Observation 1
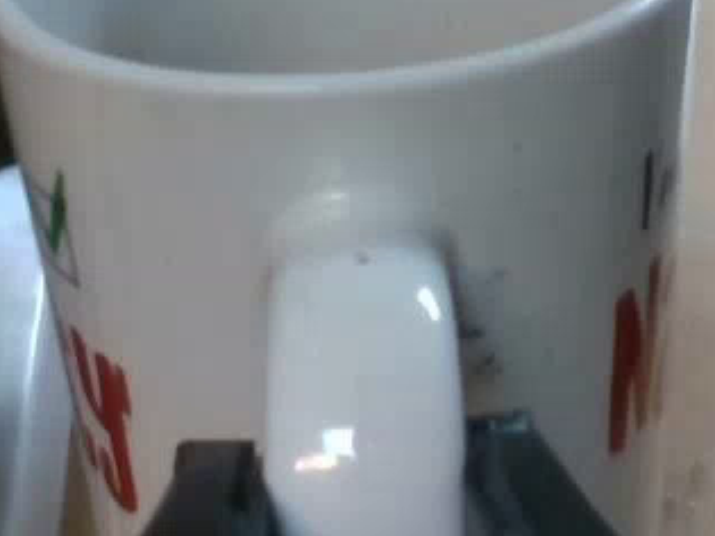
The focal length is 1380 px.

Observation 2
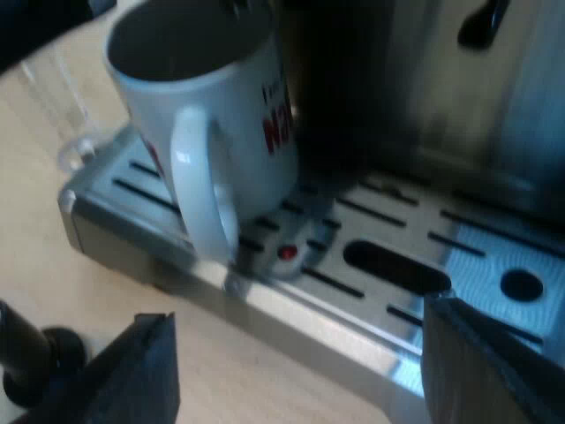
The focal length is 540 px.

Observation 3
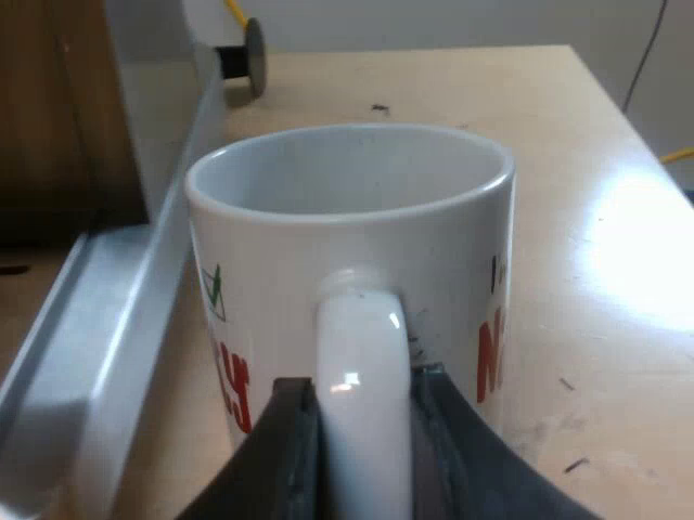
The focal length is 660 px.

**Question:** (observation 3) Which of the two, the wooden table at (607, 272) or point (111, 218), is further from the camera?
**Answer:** The wooden table at (607, 272).

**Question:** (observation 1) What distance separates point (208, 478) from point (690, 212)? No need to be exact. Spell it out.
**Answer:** Twenty-nine centimetres.

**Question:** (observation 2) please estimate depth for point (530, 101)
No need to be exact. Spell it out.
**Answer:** Twenty-five centimetres.

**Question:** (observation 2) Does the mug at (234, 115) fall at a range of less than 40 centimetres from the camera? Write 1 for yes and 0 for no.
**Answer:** 1

